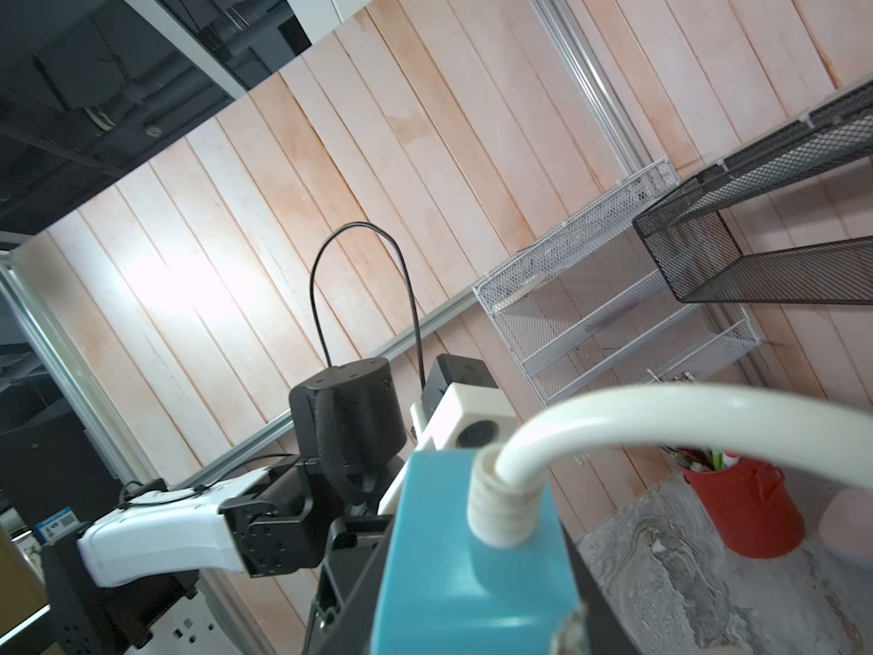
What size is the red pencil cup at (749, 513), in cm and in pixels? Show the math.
True span ≈ 10.8 cm
Opposite edges: (731, 467), (768, 558)
Apparent span = √((768 - 731)² + (558 - 467)²) = 98 px
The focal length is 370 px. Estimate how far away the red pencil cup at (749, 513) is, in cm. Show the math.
Distance = focal length × true span / apparent span = 370 × 10.8 / 98 = 40.8 cm
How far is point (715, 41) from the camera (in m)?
0.437
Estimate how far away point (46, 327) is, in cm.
61.2
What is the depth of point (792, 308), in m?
0.536
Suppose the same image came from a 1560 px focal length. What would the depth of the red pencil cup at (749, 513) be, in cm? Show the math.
Distance = focal length × true span / apparent span = 1560 × 10.8 / 98 = 171.9 cm
